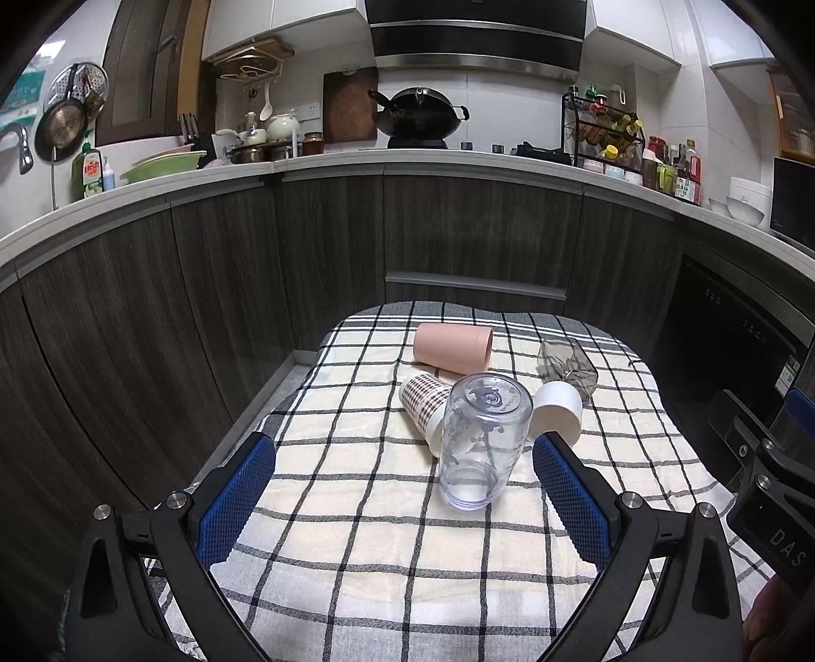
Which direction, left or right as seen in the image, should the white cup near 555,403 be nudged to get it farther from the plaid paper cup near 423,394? right
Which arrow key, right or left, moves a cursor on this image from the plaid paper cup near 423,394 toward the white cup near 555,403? right
